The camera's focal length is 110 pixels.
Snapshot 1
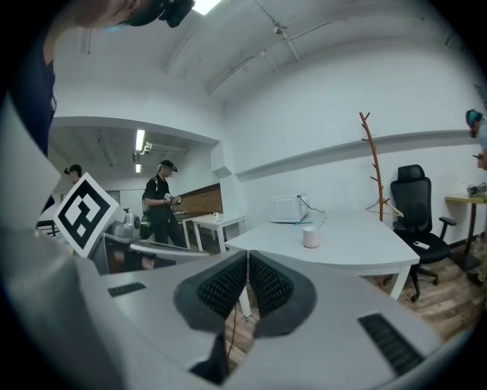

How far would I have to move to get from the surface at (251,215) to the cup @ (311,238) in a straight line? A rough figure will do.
1.5 m
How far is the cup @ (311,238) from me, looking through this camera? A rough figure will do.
0.5 m
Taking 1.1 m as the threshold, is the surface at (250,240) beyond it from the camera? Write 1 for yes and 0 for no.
0
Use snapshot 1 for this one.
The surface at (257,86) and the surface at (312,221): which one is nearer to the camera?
the surface at (312,221)
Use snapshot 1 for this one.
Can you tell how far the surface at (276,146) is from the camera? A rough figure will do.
1.5 m
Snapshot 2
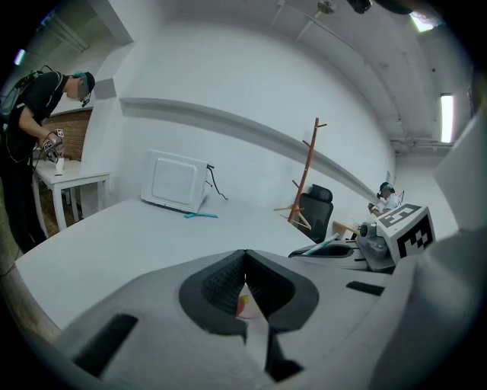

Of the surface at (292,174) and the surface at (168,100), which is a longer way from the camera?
the surface at (292,174)
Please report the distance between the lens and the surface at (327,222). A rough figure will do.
1.2 m
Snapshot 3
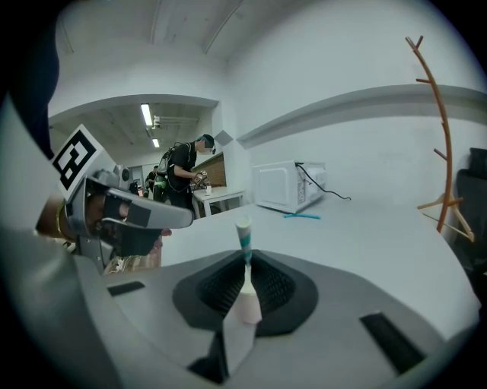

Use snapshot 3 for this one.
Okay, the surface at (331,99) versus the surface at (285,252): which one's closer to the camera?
the surface at (285,252)
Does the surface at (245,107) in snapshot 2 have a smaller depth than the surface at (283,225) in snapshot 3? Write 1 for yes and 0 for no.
0
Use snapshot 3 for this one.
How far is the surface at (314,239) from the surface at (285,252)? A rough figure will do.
0.1 m
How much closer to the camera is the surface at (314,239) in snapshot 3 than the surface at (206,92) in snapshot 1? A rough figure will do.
1.5 m
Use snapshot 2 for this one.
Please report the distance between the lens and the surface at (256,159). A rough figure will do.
1.1 m
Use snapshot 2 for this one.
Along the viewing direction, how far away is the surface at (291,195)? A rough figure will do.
1.3 m
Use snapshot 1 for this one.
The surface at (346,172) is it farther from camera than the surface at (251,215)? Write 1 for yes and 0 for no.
0
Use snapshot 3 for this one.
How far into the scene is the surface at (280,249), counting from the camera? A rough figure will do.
0.3 m
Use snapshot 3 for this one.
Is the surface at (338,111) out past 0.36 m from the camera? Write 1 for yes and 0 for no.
1
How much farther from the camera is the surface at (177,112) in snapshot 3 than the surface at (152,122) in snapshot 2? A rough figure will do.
2.2 m
